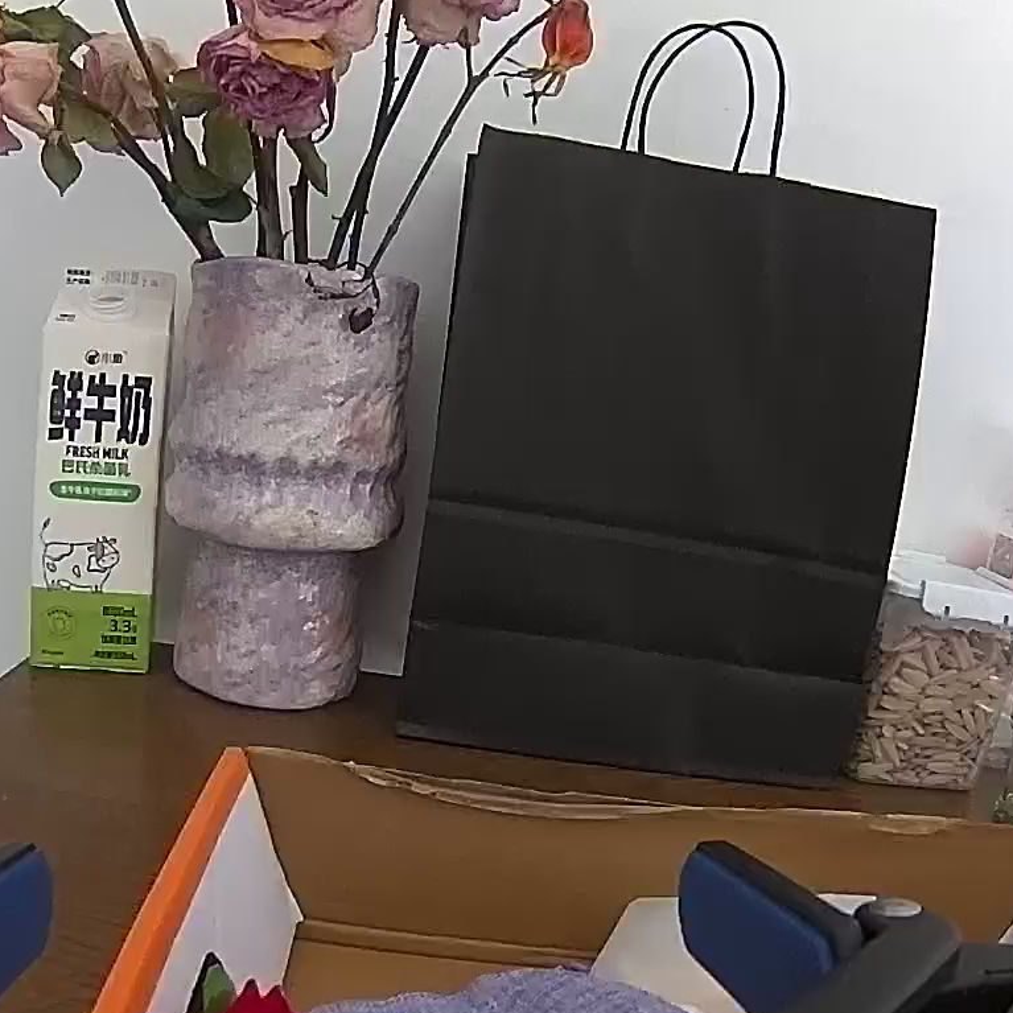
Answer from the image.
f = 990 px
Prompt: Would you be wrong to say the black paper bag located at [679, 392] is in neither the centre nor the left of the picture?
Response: no

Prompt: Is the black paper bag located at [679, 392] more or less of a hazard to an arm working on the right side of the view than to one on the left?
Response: more

